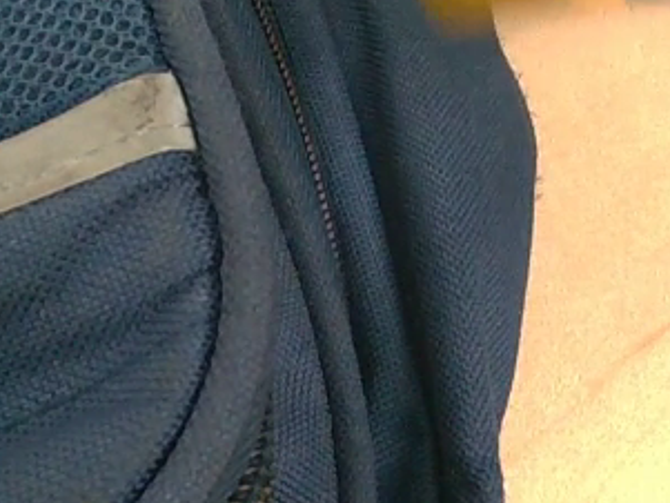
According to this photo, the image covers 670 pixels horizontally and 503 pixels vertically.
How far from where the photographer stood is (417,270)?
0.391 ft

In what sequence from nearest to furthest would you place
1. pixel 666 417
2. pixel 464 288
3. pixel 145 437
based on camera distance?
pixel 145 437, pixel 464 288, pixel 666 417

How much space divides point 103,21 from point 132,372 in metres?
0.04

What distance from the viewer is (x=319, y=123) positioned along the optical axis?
4.77 inches

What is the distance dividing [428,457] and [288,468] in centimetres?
2.6

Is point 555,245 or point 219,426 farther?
point 555,245

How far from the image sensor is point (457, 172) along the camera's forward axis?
125 millimetres

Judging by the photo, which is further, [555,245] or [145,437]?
[555,245]

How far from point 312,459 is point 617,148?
12.3 cm

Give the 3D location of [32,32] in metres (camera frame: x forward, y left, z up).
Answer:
(0.088, 0.031, 0.023)

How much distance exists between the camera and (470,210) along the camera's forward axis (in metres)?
0.12

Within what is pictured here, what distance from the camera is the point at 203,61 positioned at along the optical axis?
0.09 metres

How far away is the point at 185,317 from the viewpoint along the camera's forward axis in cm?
8.3

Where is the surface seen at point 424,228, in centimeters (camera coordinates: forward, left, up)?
(12.0, -1.2, 0.3)

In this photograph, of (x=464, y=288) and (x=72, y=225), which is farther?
(x=464, y=288)

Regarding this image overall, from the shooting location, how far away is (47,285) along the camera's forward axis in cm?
8.1

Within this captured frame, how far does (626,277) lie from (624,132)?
3.4 cm

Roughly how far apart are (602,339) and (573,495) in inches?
1.26

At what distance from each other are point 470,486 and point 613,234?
9.0 centimetres

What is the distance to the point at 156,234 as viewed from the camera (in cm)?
8.4

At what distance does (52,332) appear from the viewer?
81 mm

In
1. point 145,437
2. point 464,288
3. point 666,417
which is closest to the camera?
point 145,437

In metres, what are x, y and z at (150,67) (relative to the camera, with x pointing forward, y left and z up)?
(0.089, 0.019, 0.019)
